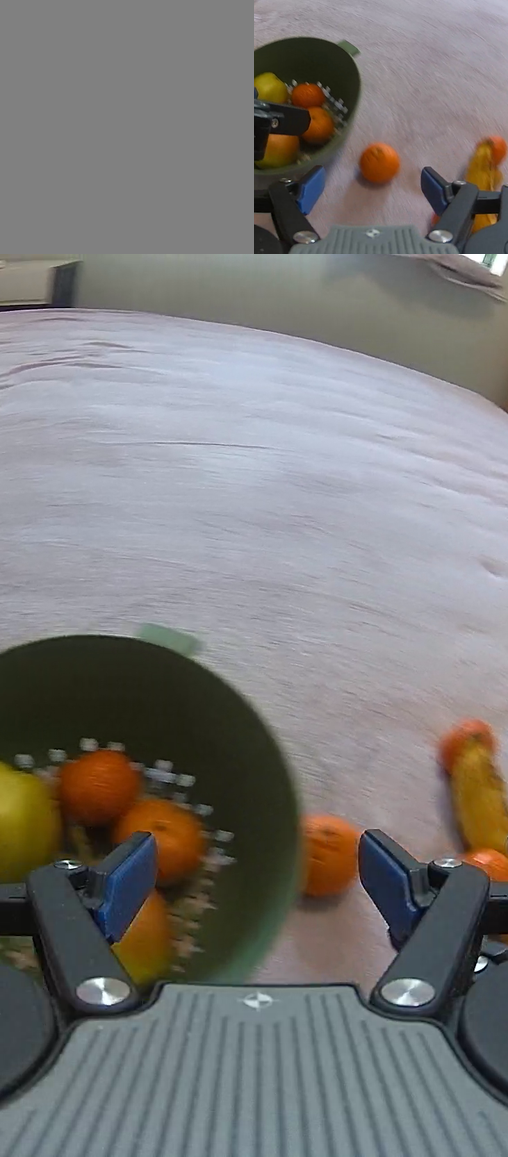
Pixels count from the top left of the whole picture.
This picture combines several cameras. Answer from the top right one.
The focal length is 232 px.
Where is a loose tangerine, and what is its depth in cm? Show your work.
Position in the image: (379, 162)
Opposite edges: (365, 180), (392, 148)
Apparent span = sqrt((392 - 365)^2 + (180 - 148)^2) = 42 px
Physical span: about 4.8 cm
Depth = focal length * physical span / apparent span = 232 * 4.8 / 42 = 26.5 cm
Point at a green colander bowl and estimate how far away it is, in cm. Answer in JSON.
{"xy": [352, 81], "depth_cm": 27.6}
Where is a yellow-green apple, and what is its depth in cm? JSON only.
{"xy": [269, 87], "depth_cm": 27.9}
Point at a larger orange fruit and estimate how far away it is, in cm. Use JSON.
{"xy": [282, 149], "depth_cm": 24.2}
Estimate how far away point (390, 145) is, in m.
0.296
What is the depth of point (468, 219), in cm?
7.3
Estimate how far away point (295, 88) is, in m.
0.296
